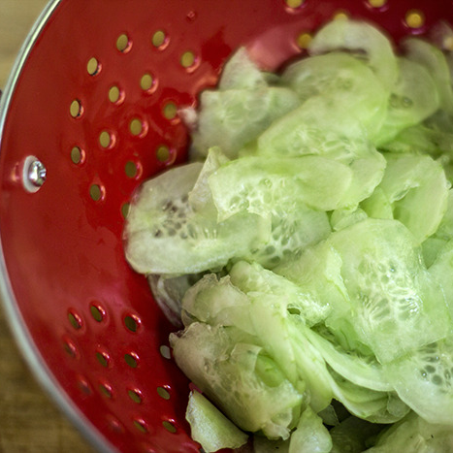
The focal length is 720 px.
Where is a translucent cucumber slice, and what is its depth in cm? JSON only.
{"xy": [388, 288], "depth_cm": 24.4}
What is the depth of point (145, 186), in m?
0.27
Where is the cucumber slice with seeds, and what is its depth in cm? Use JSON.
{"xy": [182, 229], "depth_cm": 26.4}
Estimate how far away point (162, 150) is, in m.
0.29
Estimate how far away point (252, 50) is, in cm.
30.0
